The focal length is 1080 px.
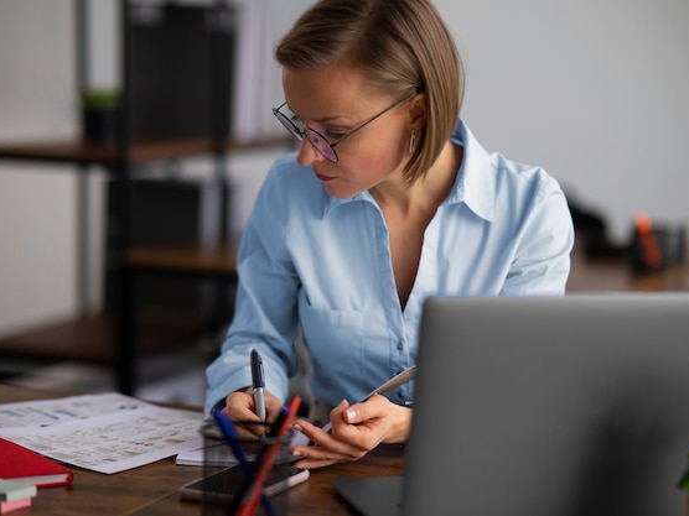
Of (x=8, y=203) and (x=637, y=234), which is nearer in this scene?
(x=637, y=234)

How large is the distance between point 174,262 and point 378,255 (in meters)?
1.81

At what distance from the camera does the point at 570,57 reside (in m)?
4.89

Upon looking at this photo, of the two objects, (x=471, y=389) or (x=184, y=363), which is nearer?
(x=471, y=389)

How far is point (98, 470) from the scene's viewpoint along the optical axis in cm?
136

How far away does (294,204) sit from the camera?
1781 millimetres

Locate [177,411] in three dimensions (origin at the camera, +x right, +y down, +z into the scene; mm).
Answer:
(-257, 237, 1663)

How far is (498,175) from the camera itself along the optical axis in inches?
69.3

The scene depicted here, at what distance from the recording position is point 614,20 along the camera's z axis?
15.8ft

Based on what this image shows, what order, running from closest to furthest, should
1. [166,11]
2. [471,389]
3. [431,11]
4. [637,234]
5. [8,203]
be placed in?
[471,389], [431,11], [637,234], [166,11], [8,203]

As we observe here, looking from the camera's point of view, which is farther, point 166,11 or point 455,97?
point 166,11

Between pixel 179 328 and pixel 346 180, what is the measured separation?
7.99ft

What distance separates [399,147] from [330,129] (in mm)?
119

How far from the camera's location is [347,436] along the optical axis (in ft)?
4.44

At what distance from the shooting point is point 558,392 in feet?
3.41

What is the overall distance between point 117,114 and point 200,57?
38 centimetres

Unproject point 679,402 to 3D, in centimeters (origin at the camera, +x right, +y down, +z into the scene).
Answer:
(34, 15, 109)

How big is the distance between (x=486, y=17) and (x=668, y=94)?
35.1 inches

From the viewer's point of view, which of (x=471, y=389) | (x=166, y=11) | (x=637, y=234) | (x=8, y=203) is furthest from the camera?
(x=8, y=203)

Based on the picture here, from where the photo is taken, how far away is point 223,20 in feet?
13.1

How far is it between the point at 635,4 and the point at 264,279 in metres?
3.52

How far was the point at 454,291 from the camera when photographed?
1.74 metres

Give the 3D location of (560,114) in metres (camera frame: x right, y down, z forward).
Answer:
(0.99, -0.66, 4.94)
